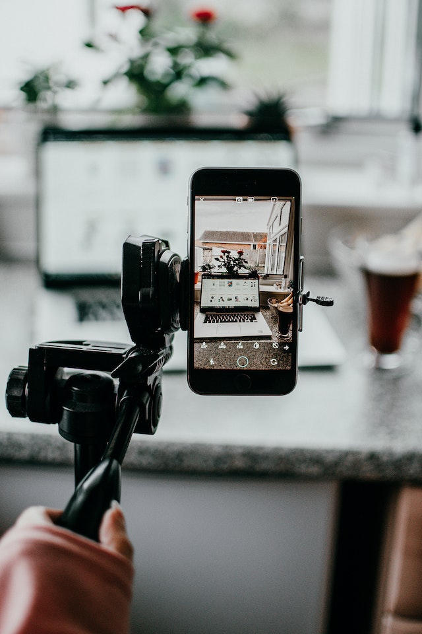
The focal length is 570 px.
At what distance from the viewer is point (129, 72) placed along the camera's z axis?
3.48 ft

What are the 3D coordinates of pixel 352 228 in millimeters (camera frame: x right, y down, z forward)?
(292, -183, 1185)

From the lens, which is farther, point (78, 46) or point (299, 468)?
point (78, 46)

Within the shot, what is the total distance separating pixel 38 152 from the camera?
960mm

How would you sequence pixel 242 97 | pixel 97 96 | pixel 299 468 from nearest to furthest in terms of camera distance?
pixel 299 468, pixel 97 96, pixel 242 97

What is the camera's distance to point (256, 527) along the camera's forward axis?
653mm

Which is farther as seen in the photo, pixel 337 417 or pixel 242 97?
pixel 242 97

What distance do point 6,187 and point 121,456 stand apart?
3.21 ft

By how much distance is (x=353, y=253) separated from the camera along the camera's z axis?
0.92 metres

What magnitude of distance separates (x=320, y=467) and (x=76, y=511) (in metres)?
0.39

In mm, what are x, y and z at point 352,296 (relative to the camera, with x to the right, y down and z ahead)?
(258, -38, 1044)

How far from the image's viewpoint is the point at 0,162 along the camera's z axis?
4.32 ft

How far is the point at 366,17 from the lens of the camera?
1.27 metres

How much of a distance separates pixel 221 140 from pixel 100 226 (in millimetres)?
258

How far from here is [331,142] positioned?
4.36 feet

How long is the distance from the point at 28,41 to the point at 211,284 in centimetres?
114

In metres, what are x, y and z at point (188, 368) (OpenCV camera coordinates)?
(-0.02, 0.04, 0.42)

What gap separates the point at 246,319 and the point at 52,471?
36 cm

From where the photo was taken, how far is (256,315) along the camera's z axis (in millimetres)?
402

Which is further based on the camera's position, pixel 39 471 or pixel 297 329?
pixel 39 471

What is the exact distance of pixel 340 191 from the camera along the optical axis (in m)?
1.19

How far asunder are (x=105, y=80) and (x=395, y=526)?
88 cm

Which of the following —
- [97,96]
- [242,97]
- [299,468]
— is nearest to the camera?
[299,468]
